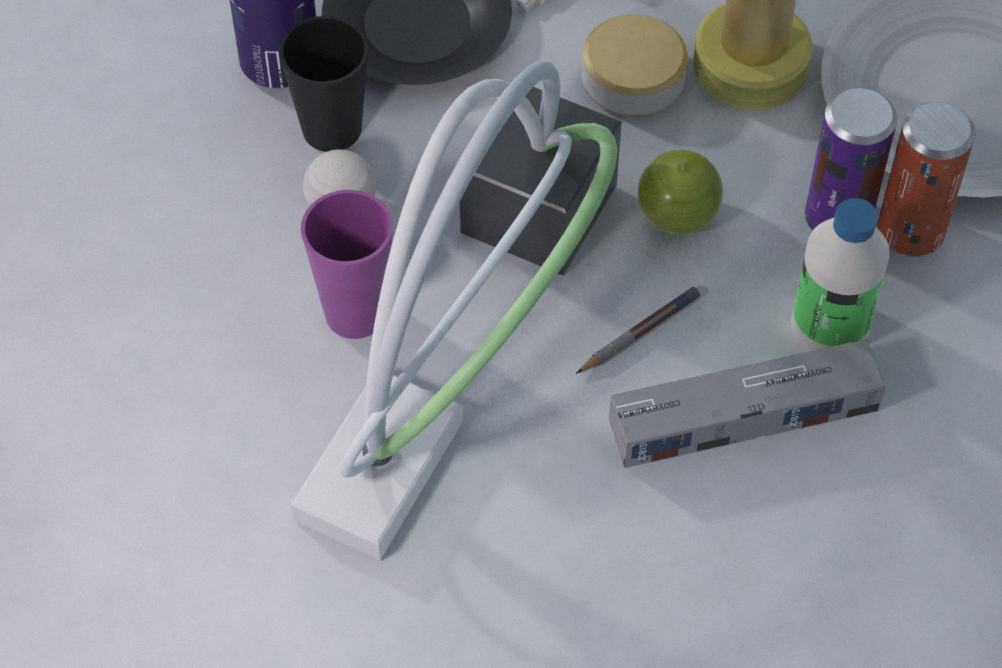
How far into the scene is the can near (925, 177), counting from the camera?
[a] 160 centimeters
[b] 78 centimeters
-> [a] 160 centimeters
What's the depth of the box near (745, 403) in this frame?
[a] 158 centimeters
[b] 78 centimeters
-> [a] 158 centimeters
Which is at less depth: the spot at pixel (903, 30) or the spot at pixel (247, 640)?
[a] the spot at pixel (247, 640)
[b] the spot at pixel (903, 30)
-> [a] the spot at pixel (247, 640)
What distance is the spot at pixel (327, 479) from the camera at?
[a] 85 centimeters
[b] 47 centimeters
[c] 155 centimeters
[d] 284 centimeters
-> [c] 155 centimeters
Report the depth value at the spot at pixel (880, 87).
[a] 178 centimeters
[b] 108 centimeters
-> [a] 178 centimeters
How far back from the lens is the bottle near (841, 278)?
[a] 647 centimeters
[b] 156 centimeters
[c] 317 centimeters
-> [b] 156 centimeters
i need the depth for the spot at pixel (801, 370)
[a] 159 centimeters
[b] 253 centimeters
-> [a] 159 centimeters
How far off is the spot at pixel (368, 307) from whoever took this picture?
[a] 24 centimeters
[b] 46 centimeters
[c] 161 centimeters
[d] 86 centimeters
-> [c] 161 centimeters
